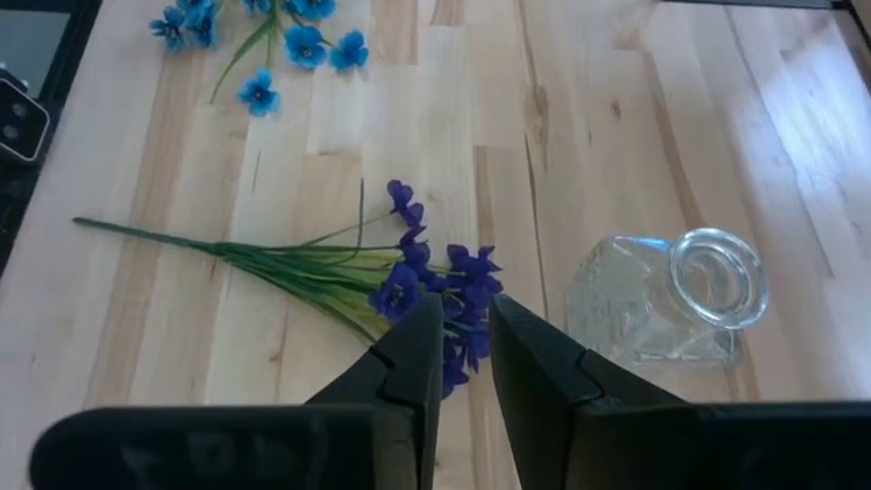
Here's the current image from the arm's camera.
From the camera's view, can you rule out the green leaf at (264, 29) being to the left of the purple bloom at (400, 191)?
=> no
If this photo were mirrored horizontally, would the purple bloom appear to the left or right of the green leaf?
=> left
